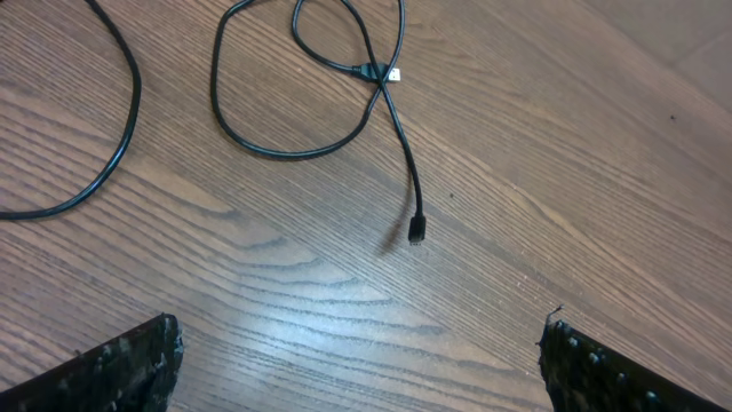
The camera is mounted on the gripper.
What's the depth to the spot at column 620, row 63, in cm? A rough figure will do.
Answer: Depth: 52 cm.
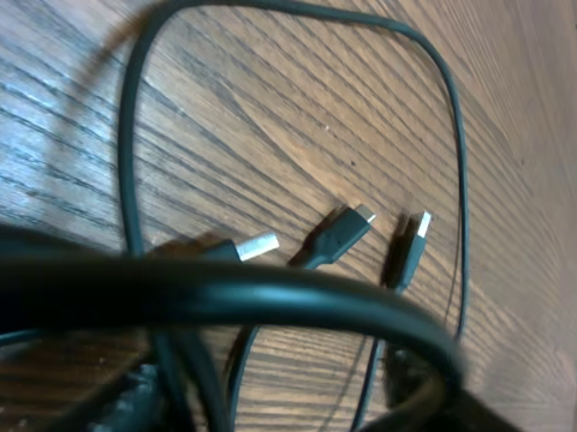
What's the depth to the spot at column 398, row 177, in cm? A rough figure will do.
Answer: Depth: 19 cm.
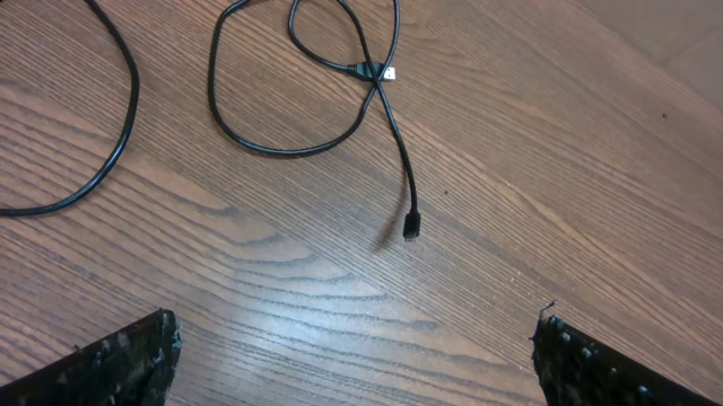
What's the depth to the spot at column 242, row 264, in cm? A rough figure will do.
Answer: Depth: 25 cm.
